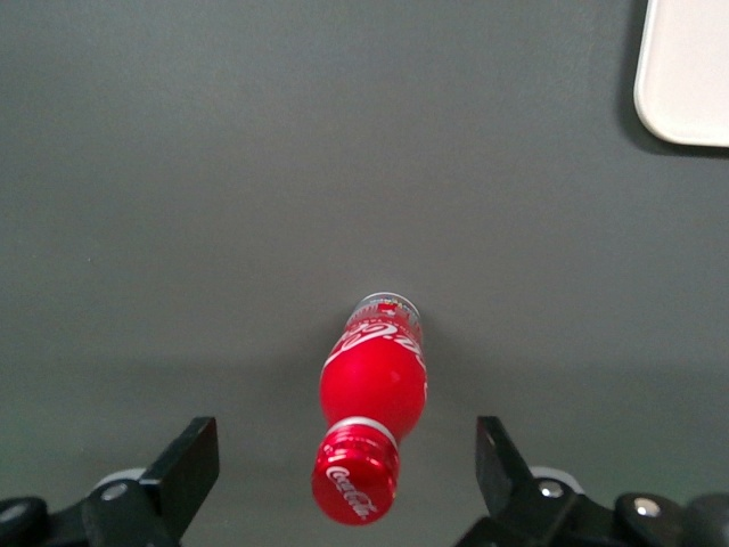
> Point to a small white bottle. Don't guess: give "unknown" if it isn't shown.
unknown
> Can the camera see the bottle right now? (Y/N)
Y
